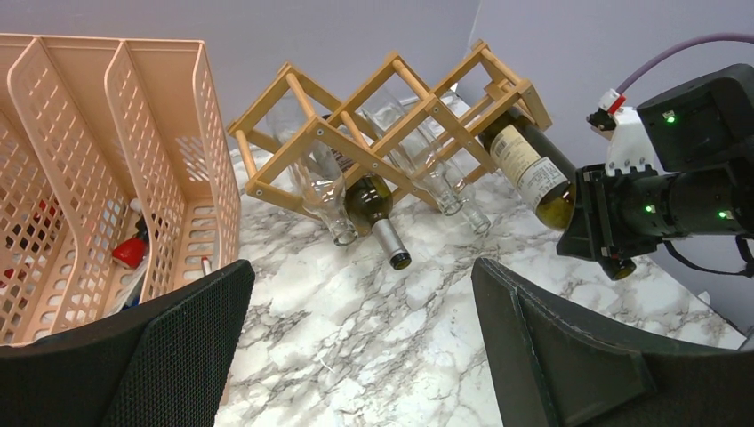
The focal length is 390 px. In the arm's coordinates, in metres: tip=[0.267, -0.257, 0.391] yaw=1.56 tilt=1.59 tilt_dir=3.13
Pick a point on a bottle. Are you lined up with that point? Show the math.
Bottle: pixel (367, 195)
Spot straight below the gripper: below the picture
Offset right in the picture ≈ 0.028 m
Offset up in the picture ≈ 0.300 m
Picture right, in the arm's axes = (cos(yaw), sin(yaw)) = (cos(1.56), sin(1.56)) = (0.011, 1.000)
Picture up, in the arm's axes = (-sin(yaw), cos(yaw)) = (-1.000, 0.011)
Move = offset right × picture right + offset up × picture up = 0.028 × (0.011, 1.000) + 0.300 × (-1.000, 0.011) = (-0.300, 0.031) m
Goal = tip + move = (0.267, -0.257) + (-0.300, 0.031) = (-0.033, -0.226) m
Length of the move = √((-0.300)² + 0.031²) = 0.302 m
Lined up (within 0.02 m)? 0.302 ≥ 0.02, so no
